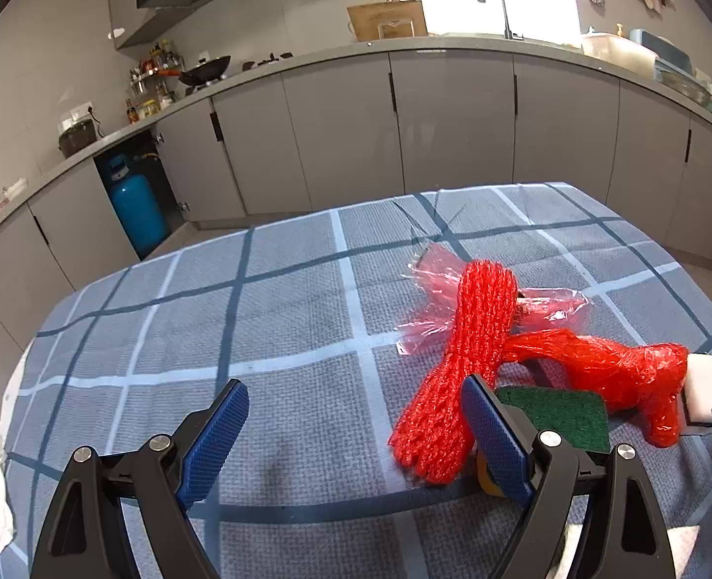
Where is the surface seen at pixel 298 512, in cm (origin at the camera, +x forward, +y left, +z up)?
(12.2, 2.9, -11.3)

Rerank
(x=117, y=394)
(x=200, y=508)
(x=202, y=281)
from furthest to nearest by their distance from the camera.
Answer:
(x=202, y=281) > (x=117, y=394) > (x=200, y=508)

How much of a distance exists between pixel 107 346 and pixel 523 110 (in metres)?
1.213

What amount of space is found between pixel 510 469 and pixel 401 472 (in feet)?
0.265

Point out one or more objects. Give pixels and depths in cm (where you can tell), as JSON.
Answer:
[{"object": "crumpled red plastic bag", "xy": [621, 370]}, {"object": "clear pink wrapper", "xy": [435, 290]}, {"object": "blue checked tablecloth", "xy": [282, 329], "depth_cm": 22.5}, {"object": "red mesh net", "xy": [468, 358]}, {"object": "blue gas cylinder", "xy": [134, 213], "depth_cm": 129.4}]

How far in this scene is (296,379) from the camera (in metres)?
0.188

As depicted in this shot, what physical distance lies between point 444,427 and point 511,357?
0.060m

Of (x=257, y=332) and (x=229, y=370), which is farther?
(x=257, y=332)

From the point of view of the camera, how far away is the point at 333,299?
23.8 centimetres

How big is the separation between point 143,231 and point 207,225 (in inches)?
15.53

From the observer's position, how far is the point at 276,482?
0.136 meters

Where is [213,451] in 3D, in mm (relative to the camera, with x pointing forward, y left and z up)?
(76, 44, -50)

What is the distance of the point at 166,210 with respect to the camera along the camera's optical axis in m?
1.565

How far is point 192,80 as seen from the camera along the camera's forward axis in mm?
1160

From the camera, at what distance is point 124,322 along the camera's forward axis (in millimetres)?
263

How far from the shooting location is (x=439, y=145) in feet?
3.246

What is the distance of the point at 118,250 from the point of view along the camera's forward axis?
1144 millimetres

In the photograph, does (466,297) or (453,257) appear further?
(453,257)
